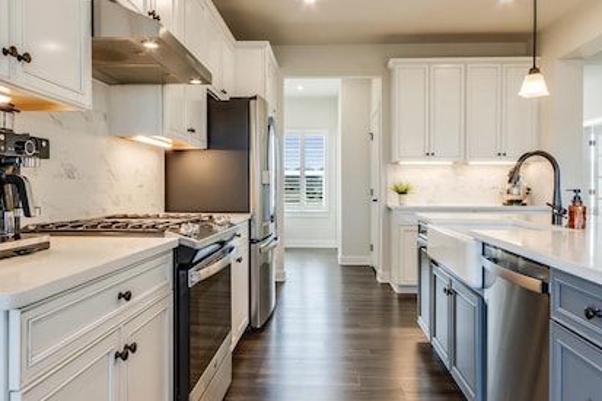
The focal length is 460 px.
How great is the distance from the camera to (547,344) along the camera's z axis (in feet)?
4.55

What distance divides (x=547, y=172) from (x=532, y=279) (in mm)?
3781

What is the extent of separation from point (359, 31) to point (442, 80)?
1029 millimetres

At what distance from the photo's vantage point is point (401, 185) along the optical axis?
4925 millimetres

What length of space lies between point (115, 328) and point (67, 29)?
1007 millimetres

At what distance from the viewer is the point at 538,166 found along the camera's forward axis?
15.8ft

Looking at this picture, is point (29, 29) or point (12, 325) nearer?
point (12, 325)

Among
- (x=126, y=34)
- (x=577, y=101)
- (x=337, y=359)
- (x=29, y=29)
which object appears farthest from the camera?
(x=577, y=101)

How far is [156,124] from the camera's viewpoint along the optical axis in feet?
8.27

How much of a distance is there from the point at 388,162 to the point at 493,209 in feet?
4.14

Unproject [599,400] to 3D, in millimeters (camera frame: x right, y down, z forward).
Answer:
(746, 498, 1099)

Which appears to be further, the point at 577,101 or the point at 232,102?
the point at 577,101

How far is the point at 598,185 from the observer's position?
308 inches

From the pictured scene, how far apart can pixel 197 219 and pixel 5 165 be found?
46.4 inches

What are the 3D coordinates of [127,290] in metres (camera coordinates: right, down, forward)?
(-0.50, 0.26, 1.34)

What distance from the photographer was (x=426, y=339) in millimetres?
3322

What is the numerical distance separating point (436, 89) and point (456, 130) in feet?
1.59

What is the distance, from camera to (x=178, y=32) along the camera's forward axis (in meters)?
2.58

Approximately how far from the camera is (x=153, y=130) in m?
2.52

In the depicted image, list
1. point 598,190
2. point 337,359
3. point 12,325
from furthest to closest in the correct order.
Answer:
point 598,190 > point 337,359 > point 12,325

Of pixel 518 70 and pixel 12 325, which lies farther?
pixel 518 70

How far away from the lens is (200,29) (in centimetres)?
317

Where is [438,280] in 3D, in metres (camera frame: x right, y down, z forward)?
(0.83, 0.48, 2.71)
